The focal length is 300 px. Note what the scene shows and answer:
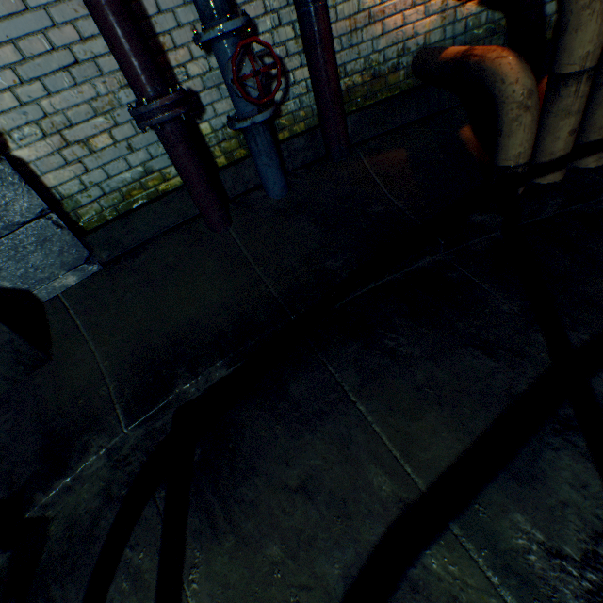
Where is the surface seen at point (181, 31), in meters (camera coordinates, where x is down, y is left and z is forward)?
(-1.85, 0.82, 2.07)

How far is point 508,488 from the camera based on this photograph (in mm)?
1092

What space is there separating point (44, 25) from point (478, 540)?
3.32 meters

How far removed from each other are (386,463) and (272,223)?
192 centimetres

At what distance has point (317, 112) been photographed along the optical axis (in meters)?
2.46

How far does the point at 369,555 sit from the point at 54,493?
1513mm

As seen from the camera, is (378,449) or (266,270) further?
(266,270)

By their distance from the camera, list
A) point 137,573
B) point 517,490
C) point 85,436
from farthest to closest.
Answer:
point 85,436 → point 137,573 → point 517,490

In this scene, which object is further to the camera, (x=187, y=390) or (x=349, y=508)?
(x=187, y=390)

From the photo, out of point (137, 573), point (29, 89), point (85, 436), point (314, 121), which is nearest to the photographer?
point (137, 573)

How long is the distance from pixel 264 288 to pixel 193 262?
680 mm

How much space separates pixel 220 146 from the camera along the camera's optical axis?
254 centimetres

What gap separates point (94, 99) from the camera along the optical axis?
6.70 feet

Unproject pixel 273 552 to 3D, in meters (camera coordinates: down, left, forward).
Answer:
(0.96, 0.11, 1.15)

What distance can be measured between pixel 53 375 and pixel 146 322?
0.64m

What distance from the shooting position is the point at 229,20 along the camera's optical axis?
71.2 inches

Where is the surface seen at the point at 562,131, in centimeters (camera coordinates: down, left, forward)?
(-107, -164, 190)

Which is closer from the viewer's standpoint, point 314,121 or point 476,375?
point 476,375

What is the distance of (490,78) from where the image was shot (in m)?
1.86

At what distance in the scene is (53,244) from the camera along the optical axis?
2119 millimetres

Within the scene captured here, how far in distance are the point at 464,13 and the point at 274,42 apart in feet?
5.20

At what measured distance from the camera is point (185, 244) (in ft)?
8.08

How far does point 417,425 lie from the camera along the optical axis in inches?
52.4
